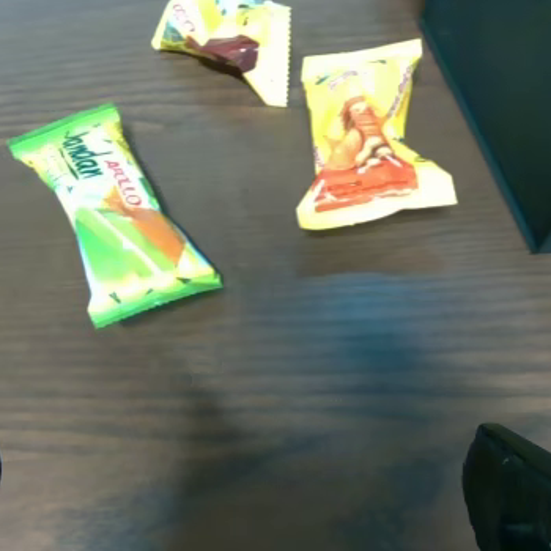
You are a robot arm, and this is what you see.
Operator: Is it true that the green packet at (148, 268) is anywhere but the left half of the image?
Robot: no
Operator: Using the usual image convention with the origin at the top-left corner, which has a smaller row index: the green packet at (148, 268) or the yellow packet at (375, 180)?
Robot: the yellow packet
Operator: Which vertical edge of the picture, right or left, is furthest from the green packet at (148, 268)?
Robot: right
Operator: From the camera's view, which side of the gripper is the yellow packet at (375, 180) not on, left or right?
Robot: left
